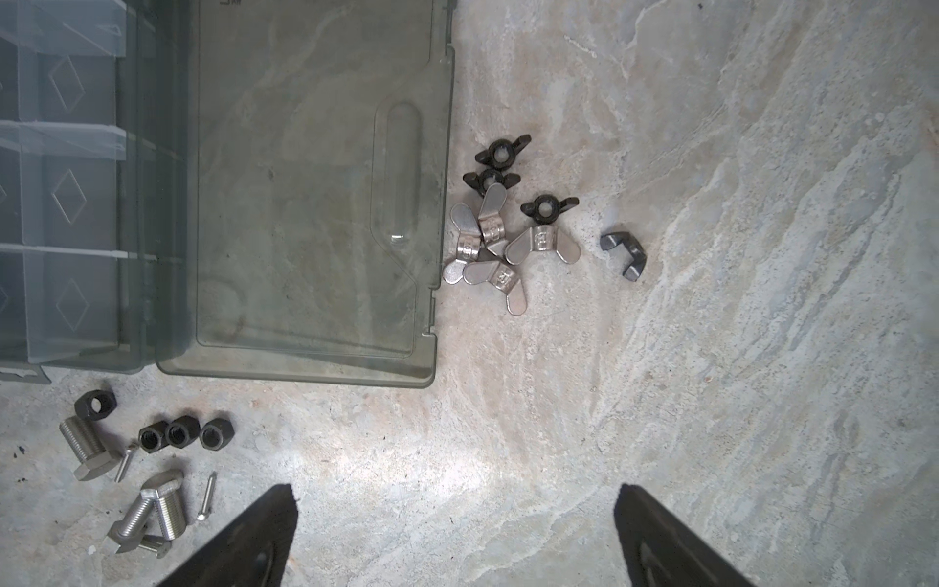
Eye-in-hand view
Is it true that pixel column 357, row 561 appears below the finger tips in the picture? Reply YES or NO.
YES
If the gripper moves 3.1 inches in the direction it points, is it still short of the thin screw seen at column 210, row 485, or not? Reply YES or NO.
YES
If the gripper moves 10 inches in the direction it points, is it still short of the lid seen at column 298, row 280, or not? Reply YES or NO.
NO
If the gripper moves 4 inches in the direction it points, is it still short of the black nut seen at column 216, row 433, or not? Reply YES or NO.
YES
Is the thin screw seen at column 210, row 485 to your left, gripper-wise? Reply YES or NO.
YES
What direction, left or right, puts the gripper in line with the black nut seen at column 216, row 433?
left
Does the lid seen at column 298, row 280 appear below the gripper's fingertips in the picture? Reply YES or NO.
NO
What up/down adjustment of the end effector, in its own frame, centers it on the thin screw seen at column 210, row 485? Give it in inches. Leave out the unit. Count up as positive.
-6.3
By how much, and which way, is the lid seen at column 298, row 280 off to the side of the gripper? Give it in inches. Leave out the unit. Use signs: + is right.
-4.8
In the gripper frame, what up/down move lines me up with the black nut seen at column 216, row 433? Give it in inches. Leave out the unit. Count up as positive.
-4.7
